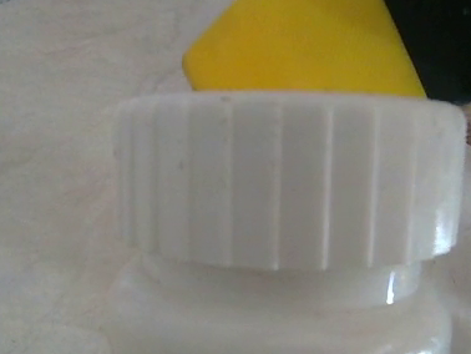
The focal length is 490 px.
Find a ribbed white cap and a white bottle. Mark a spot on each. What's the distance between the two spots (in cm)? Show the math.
Ribbed white cap: at (259, 181), depth ≈ 5.0 cm
White bottle: at (282, 344), depth ≈ 5.3 cm
Gap in the image plane ≈ 1.7 cm
Depth gap = 5.3 − 5.0 = 0.3 cm
Distance = √(gap in the image plane² + depth gap²) = √(1.7² + 0.3²) = 1.7 cm
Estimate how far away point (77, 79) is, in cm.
48.3
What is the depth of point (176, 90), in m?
0.51
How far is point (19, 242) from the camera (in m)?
0.36
